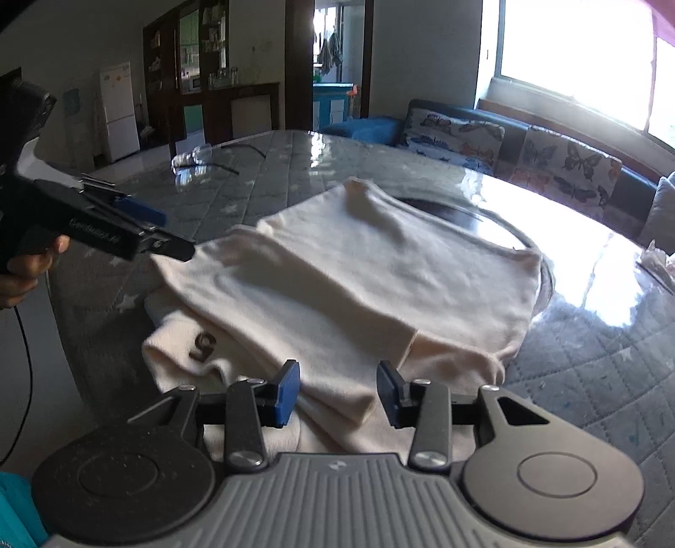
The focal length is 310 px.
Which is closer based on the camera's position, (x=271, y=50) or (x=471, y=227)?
(x=471, y=227)

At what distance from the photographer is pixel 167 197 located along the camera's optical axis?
1.377 feet

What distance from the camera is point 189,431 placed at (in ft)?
0.220

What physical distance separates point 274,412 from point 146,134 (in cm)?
491.6

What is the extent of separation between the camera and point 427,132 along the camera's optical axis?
163.0 cm

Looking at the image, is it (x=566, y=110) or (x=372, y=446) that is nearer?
(x=372, y=446)

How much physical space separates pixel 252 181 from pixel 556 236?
0.467 meters

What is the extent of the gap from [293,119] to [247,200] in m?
2.599

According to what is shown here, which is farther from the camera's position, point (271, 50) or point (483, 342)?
point (271, 50)

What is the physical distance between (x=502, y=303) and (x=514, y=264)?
74mm

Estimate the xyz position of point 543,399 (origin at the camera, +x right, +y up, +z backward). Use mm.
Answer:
(142, -74, -172)

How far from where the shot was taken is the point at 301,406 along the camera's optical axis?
0.525 feet

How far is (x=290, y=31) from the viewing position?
1.940 m

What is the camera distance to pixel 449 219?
37.6cm

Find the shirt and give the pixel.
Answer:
(346,287)

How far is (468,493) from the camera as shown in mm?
45

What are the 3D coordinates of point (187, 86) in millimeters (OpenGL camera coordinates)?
(-2086, 2853, -3250)

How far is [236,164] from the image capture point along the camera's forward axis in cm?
53.2
